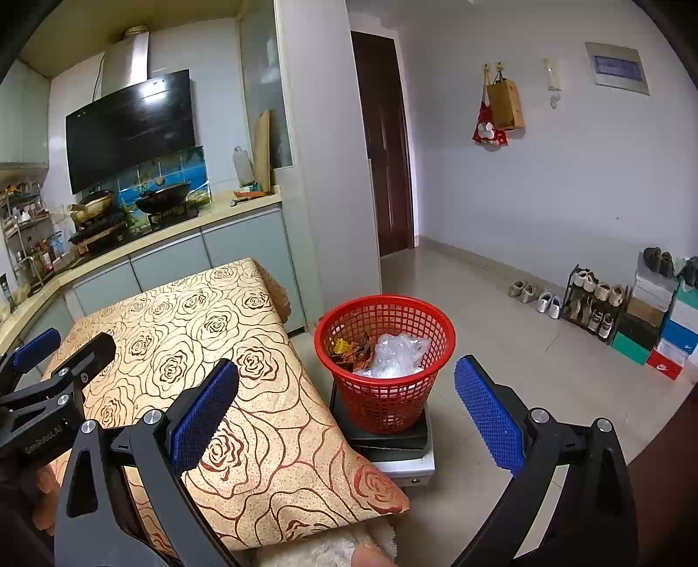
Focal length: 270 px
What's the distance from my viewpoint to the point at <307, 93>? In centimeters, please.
78.2

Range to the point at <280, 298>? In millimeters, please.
838

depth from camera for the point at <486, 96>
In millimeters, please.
1278

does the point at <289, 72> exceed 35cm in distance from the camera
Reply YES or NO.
YES.

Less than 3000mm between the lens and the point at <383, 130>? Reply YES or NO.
YES.

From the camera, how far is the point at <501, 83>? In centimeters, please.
108.3

